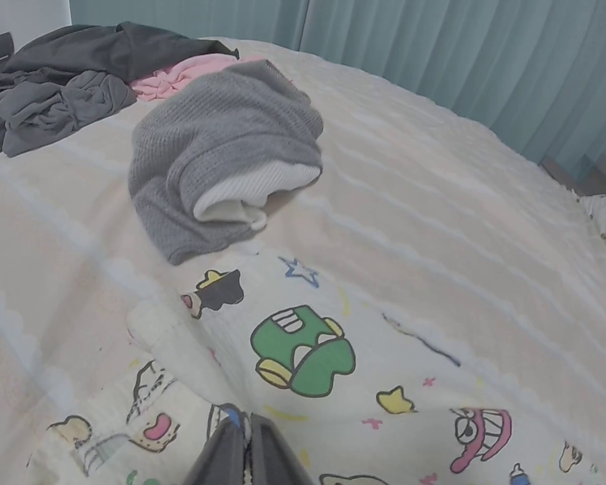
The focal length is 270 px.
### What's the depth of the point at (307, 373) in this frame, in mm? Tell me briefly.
I'd estimate 107 millimetres.

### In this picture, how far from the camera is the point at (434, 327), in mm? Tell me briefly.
Close to 180 millimetres.

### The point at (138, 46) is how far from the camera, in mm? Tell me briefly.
Depth: 320 millimetres.

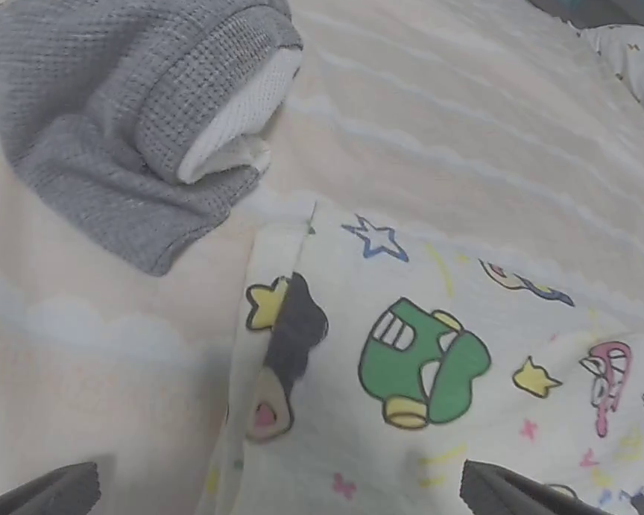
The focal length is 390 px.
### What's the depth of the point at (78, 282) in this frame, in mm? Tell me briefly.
I'd estimate 118 millimetres.

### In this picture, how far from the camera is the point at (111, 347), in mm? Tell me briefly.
Close to 111 millimetres.

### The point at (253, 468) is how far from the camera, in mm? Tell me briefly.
Depth: 95 millimetres.

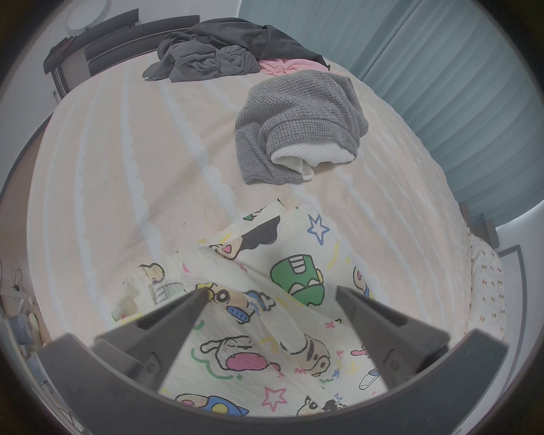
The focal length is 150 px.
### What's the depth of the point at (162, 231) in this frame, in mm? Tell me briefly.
I'd estimate 109 millimetres.

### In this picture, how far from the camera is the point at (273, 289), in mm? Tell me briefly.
Close to 94 millimetres.

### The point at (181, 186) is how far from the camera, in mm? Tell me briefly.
Depth: 127 millimetres.

